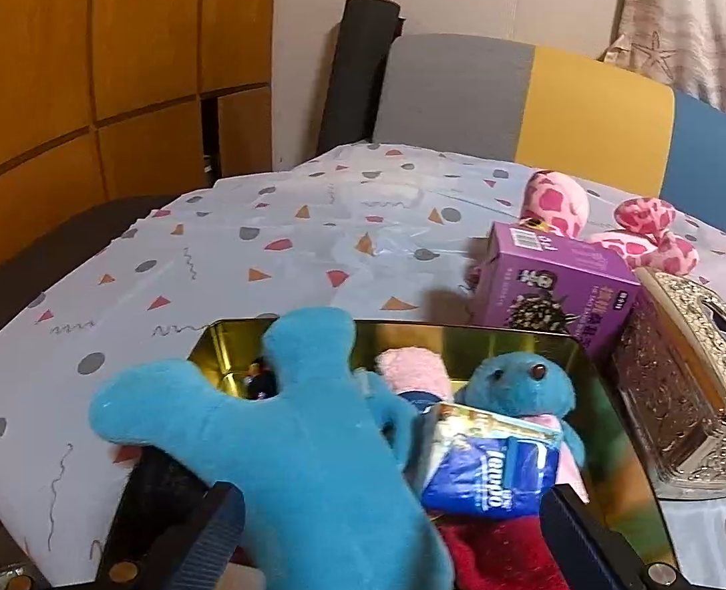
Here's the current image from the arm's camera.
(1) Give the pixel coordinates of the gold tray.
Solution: x=608, y=429
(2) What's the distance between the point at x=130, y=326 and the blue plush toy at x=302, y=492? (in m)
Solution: approximately 0.319 m
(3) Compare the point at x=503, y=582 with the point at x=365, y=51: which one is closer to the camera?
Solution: the point at x=503, y=582
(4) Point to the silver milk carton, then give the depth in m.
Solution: not in this picture
